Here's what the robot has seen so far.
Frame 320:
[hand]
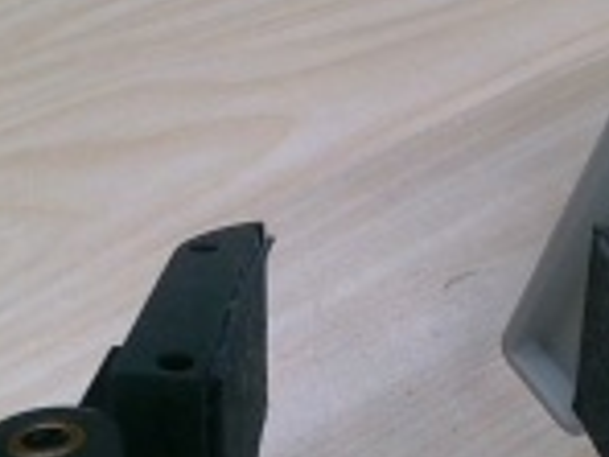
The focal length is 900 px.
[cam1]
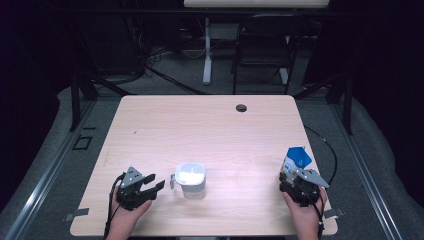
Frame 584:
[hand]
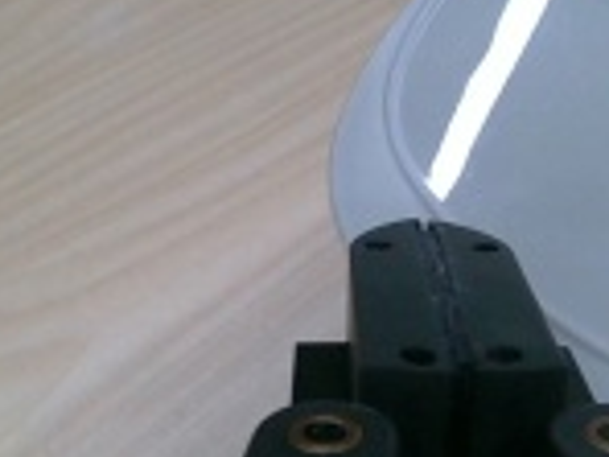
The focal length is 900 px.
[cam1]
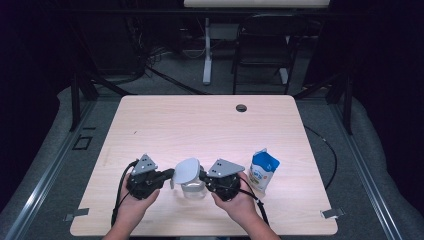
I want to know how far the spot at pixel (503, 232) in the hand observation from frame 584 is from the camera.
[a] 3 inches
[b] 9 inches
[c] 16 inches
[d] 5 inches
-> d
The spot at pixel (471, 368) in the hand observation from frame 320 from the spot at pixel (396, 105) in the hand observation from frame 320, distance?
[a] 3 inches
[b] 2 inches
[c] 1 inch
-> a
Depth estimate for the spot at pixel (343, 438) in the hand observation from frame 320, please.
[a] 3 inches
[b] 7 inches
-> b
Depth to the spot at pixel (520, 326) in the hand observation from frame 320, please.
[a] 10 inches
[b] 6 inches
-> b
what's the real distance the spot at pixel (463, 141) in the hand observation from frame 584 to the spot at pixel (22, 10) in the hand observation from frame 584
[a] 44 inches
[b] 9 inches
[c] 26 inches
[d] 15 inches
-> b
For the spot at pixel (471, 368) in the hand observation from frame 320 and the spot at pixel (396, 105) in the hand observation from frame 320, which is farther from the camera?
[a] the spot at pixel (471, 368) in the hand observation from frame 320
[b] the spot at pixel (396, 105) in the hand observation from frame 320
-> b
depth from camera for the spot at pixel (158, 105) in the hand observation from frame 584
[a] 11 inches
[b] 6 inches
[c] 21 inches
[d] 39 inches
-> a
